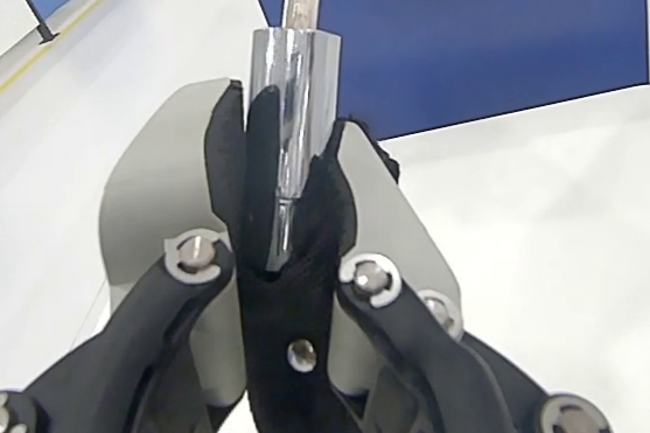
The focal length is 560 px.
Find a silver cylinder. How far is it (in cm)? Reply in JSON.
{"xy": [289, 62], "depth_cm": 11.6}
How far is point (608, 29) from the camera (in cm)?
59.3
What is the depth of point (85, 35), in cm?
406.8
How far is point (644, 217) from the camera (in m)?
0.429
